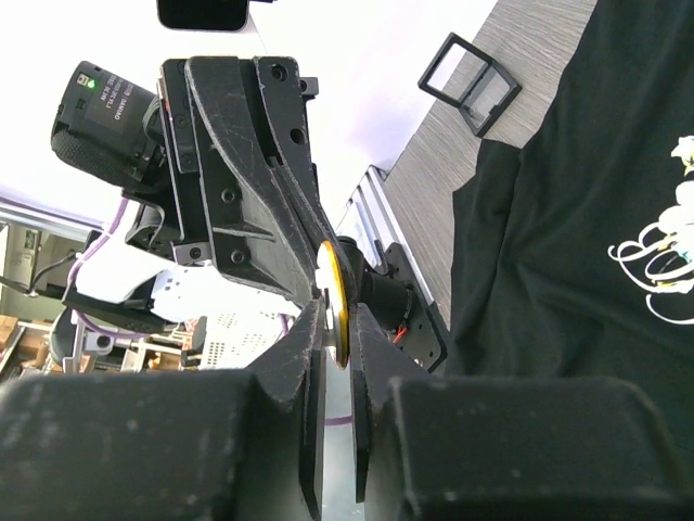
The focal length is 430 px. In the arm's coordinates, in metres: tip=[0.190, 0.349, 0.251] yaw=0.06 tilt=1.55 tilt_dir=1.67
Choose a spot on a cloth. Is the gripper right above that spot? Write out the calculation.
Cloth: at (545, 306)
Where the gripper would land: (681, 416)
Offset right in the picture ≈ -0.056 m
Offset up in the picture ≈ 0.100 m
Picture right, in the arm's axes = (cos(yaw), sin(yaw)) = (cos(0.06), sin(0.06)) = (0.998, 0.060)
Picture up, in the arm's axes = (-sin(yaw), cos(yaw)) = (-0.060, 0.998)
Move = offset right × picture right + offset up × picture up = -0.056 × (0.998, 0.060) + 0.100 × (-0.060, 0.998) = (-0.062, 0.096) m
Target = tip + move = (0.190, 0.349) + (-0.062, 0.096) = (0.128, 0.445) m
Length of the move = √((-0.062)² + 0.096²) = 0.114 m
Lined up (within 0.02 m)? 0.114 ≥ 0.02, so no
